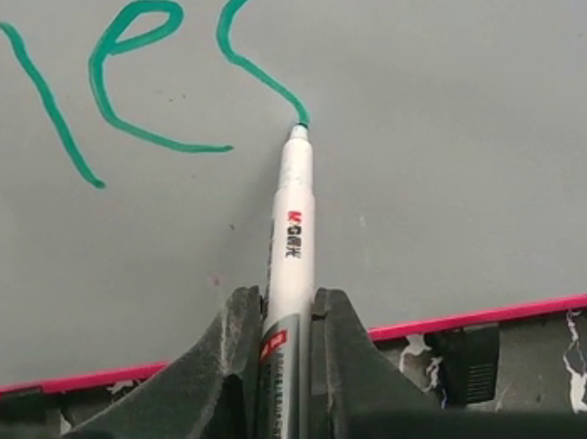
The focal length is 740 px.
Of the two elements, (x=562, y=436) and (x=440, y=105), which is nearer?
(x=562, y=436)

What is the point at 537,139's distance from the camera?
0.701ft

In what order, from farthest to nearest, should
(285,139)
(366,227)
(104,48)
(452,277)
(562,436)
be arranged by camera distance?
(452,277), (366,227), (285,139), (104,48), (562,436)

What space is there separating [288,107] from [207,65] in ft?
0.081

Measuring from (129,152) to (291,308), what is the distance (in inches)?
3.06

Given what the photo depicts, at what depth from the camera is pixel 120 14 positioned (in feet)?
0.563

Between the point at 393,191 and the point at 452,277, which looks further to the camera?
the point at 452,277

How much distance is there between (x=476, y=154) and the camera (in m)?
0.214

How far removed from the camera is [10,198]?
0.197 m

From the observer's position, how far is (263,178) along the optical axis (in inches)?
8.14

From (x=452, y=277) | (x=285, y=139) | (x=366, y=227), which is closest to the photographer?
(x=285, y=139)

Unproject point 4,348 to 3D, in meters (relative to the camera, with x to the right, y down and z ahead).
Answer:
(-0.089, 0.040, 0.229)

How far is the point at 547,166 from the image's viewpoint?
221mm

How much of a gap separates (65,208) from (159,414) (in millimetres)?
131

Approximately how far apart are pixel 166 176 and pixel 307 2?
0.061 meters

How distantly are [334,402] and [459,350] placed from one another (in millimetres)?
178

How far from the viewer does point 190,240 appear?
21.6 cm

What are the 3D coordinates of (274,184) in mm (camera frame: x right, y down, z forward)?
(-5, -10, 209)

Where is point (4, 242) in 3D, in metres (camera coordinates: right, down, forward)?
(-0.080, 0.006, 0.206)

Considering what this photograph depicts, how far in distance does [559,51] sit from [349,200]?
0.072 m

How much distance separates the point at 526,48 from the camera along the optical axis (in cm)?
19.5

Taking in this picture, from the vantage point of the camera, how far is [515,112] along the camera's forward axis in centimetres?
20.7

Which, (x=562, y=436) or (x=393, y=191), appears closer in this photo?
(x=562, y=436)
